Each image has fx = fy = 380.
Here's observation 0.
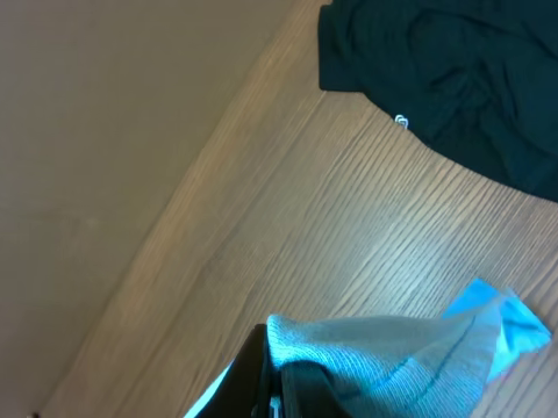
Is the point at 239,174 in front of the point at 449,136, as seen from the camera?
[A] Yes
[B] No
B
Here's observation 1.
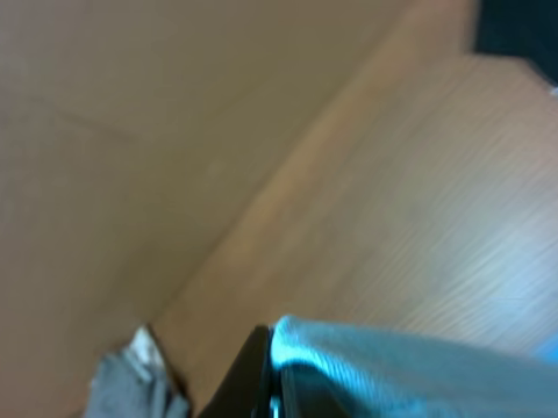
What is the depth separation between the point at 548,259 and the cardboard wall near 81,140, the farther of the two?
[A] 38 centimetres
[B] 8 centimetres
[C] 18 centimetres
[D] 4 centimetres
B
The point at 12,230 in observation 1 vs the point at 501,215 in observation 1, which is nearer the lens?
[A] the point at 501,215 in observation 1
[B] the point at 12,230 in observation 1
A
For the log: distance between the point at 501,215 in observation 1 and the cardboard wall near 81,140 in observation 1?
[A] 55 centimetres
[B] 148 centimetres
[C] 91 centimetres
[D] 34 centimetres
A
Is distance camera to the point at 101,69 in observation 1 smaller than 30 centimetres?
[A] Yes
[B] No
B
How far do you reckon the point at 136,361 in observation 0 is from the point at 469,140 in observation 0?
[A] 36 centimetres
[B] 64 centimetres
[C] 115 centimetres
B
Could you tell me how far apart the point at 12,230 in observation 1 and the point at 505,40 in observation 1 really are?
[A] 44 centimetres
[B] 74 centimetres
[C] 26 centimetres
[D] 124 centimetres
B
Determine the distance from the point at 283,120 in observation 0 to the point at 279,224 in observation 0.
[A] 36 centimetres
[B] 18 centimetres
B
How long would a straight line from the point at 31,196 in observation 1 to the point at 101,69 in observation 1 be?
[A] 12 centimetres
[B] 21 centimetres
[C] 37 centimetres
B
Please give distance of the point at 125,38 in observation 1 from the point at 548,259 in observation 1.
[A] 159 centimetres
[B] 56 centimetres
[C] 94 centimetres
B
